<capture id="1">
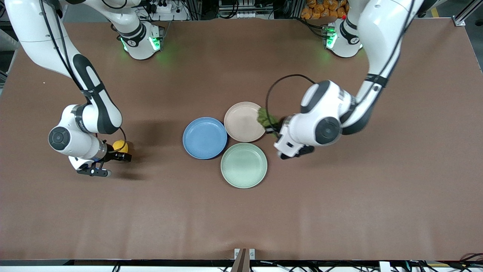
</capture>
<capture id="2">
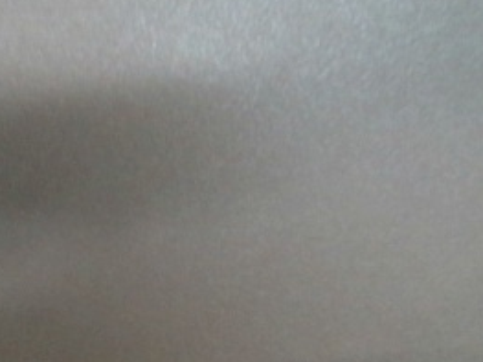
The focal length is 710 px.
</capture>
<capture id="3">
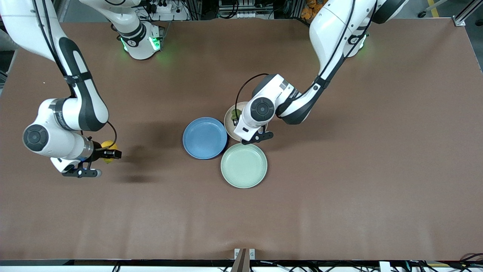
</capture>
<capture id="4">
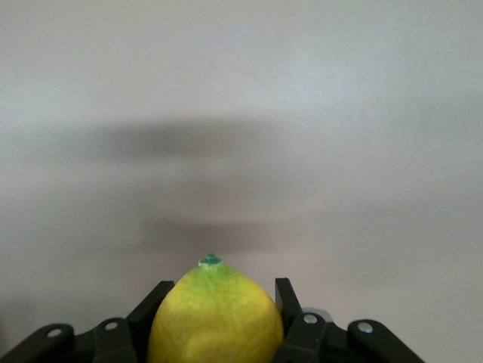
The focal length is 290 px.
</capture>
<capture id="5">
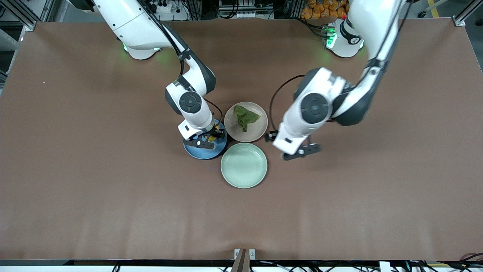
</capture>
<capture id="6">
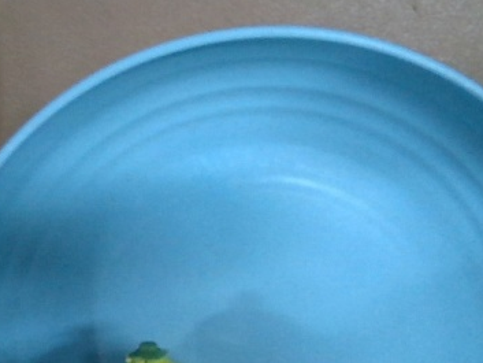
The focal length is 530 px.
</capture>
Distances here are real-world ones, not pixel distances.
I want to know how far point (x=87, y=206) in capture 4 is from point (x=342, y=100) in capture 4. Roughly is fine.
About 0.24 metres.
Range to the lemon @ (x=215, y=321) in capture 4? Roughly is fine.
Looks like 0.11 metres.
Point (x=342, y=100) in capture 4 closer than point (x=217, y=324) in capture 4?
No
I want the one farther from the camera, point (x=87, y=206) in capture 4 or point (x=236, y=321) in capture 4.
Point (x=87, y=206) in capture 4 sits farther back.
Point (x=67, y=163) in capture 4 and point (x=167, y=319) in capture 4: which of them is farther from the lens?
Farther: point (x=67, y=163) in capture 4
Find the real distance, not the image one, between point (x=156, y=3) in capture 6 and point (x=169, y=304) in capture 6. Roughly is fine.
Looks like 0.09 metres.
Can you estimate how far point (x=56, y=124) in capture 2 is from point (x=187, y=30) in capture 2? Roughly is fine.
Around 0.03 metres.
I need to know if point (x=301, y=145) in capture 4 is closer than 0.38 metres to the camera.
Yes
